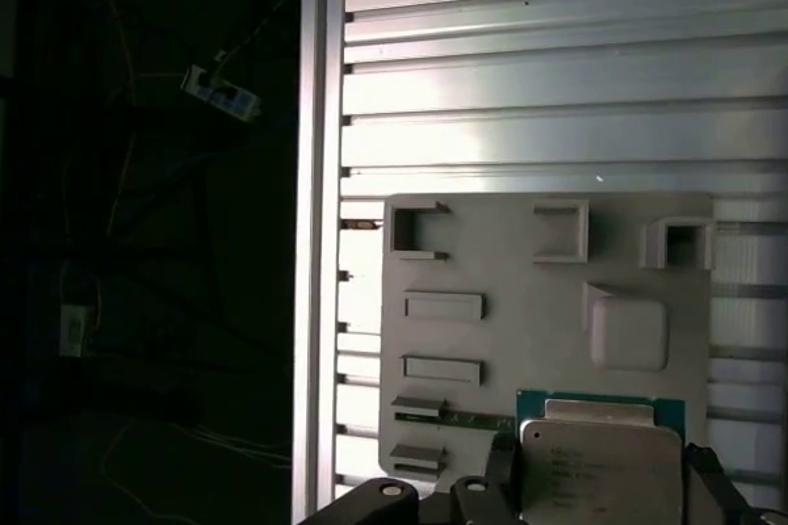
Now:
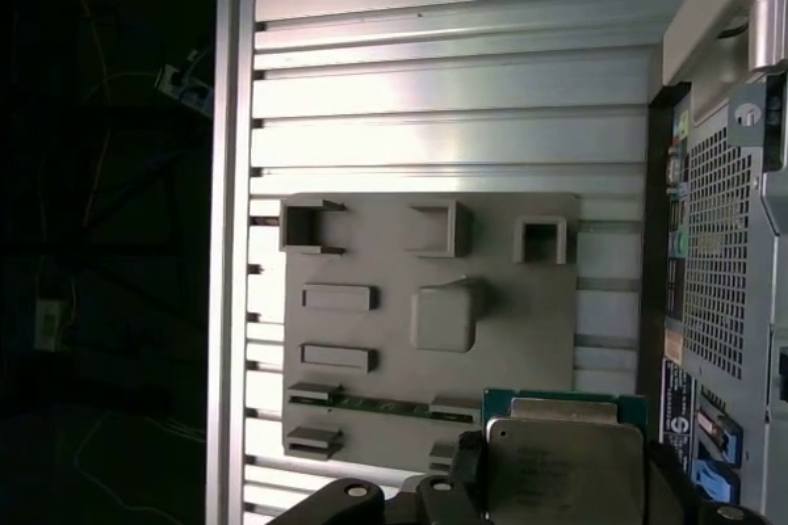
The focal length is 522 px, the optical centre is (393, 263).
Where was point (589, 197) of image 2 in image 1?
[723, 196]
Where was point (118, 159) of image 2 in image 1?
[144, 162]
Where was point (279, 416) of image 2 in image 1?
[374, 433]
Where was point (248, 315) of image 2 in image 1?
[338, 325]
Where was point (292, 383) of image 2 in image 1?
[392, 398]
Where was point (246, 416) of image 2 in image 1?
[336, 433]
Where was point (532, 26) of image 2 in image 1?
[657, 13]
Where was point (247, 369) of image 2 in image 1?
[337, 382]
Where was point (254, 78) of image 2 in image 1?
[343, 72]
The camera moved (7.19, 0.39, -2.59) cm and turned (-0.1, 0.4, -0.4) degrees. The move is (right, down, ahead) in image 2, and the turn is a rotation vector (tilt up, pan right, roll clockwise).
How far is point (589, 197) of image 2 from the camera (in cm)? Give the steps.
In image 1: (723, 196)
Lens distortion: small
Corrected for the turn = (723, 196) rotated by (0.1, -0.4, 0.4) degrees = (718, 198)
Disparity in x = 718 - 589 = 129 px
Pixels from centre = 718 - 393 = 325 px
Depth = (focal length * move right - pixels from centre * move ahead) / disparity = (522 * 7.19 - 325 * (-2.59)) / 129 = (3753.18 - (-841.75)) / 129 = 4594.93 / 129 = 35.6 cm
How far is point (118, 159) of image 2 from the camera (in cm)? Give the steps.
In image 1: (144, 162)
Lens distortion: small
Corrected for the turn = (144, 162) rotated by (0.1, -0.4, 0.4) degrees = (140, 159)
Disparity in x = 140 - 118 = 22 px
Pixels from centre = 140 - 393 = -253 px
Depth = (focal length * move right - pixels from centre * move ahead) / disparity = (522 * 7.19 - (-253) * (-2.59)) / 22 = (3753.18 - 655.27) / 22 = 3097.91 / 22 = 140.8 cm
